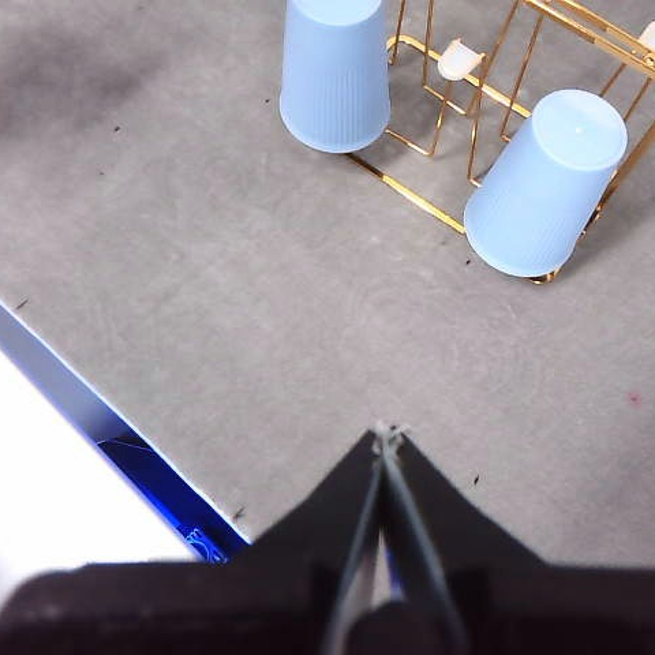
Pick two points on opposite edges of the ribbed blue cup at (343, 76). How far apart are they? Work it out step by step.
True size ≈ 6.7 cm
Edges: (283, 76), (386, 76)
Size in pixels = 386 - 283 = 103 px
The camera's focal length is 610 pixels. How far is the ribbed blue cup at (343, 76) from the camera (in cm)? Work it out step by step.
Depth = focal length × true size / size in pixels = 610 × 6.7 / 103 = 39.7 cm
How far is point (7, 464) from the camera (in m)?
0.41
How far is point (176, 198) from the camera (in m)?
0.48
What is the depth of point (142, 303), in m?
0.45
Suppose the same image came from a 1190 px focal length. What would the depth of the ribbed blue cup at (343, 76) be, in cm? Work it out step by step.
Depth = focal length × true size / size in pixels = 1190 × 6.7 / 103 = 77.4 cm
